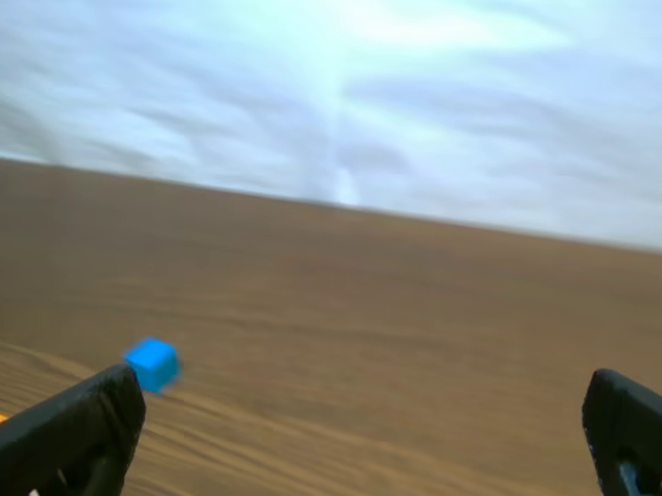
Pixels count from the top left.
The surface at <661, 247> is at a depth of 0.535 meters.
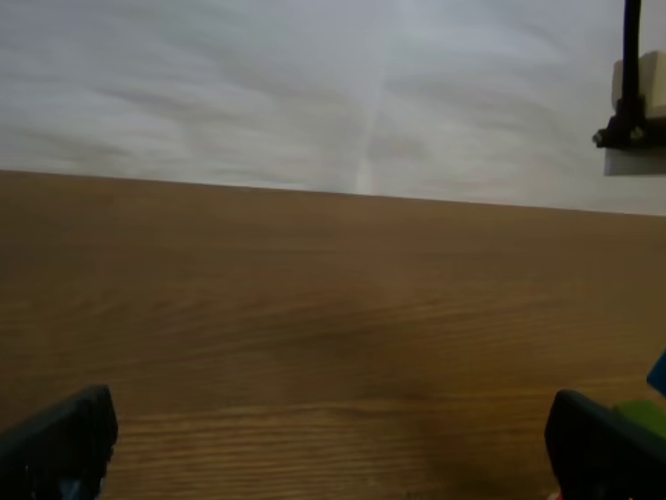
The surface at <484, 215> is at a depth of 0.702 meters.
